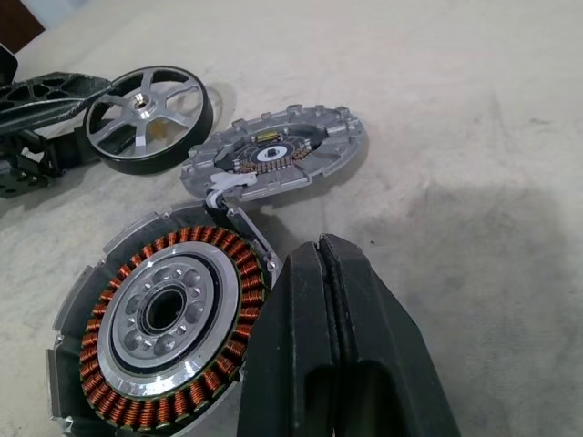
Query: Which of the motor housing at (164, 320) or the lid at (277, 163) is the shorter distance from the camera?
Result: The motor housing.
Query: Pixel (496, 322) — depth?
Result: About 0.110 m.
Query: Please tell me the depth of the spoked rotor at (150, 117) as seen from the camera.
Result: About 0.231 m.
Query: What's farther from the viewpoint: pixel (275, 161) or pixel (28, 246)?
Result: Pixel (28, 246).
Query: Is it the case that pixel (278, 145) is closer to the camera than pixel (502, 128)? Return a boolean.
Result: False
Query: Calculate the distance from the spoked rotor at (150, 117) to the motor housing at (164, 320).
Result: About 0.149 m.
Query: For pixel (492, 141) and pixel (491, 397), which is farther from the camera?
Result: Pixel (492, 141).
